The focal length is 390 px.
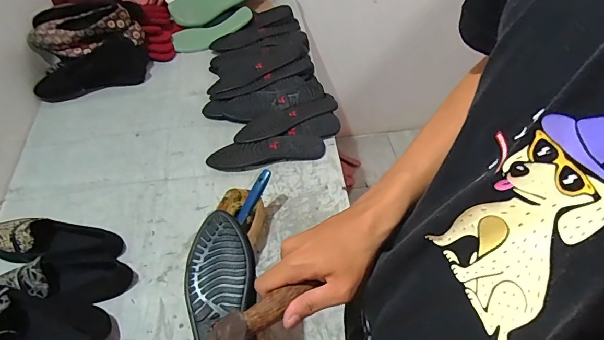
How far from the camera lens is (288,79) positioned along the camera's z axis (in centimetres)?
91.4

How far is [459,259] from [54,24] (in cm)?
102.3

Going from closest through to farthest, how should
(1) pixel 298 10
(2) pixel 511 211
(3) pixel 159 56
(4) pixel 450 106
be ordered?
(2) pixel 511 211 → (4) pixel 450 106 → (3) pixel 159 56 → (1) pixel 298 10

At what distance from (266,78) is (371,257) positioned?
2.137ft

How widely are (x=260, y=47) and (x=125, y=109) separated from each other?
370 mm

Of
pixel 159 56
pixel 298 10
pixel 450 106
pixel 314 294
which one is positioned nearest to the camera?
pixel 314 294

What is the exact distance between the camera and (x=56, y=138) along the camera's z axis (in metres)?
0.854

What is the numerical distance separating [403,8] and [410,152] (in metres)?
1.097

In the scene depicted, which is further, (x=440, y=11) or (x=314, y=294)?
(x=440, y=11)

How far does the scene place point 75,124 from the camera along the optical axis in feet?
2.895

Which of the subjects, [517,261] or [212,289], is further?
[212,289]

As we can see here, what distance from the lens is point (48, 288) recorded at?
0.621 m

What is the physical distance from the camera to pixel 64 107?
0.917 meters

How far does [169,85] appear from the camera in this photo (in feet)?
3.151

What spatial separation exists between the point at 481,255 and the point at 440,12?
4.425 ft

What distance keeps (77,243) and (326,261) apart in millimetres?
505

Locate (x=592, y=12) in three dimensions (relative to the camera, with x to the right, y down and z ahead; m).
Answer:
(0.130, -0.070, 0.178)

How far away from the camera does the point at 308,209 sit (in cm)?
74.3

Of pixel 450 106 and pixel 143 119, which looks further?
pixel 143 119

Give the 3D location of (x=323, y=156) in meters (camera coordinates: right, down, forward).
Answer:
(0.046, -0.028, 0.814)

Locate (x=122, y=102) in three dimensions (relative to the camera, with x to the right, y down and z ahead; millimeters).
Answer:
(-432, -163, 932)

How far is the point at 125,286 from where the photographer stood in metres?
0.643

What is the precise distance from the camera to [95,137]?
0.866 meters
